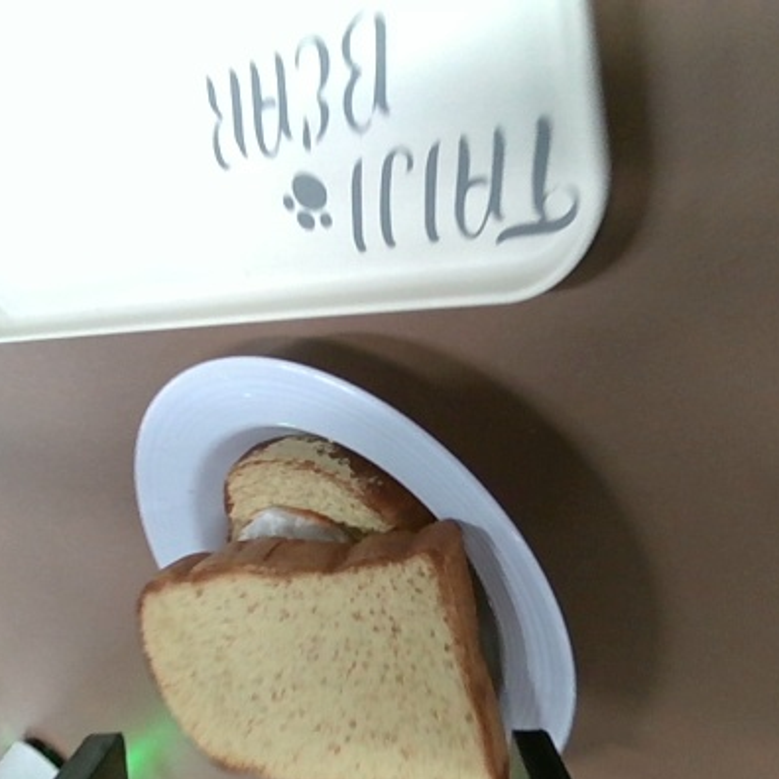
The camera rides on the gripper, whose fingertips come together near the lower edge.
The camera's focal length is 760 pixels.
Q: distance gripper fingertips→the slice near 319,663? A rough figure will do. Spell it out.
A: Twelve centimetres
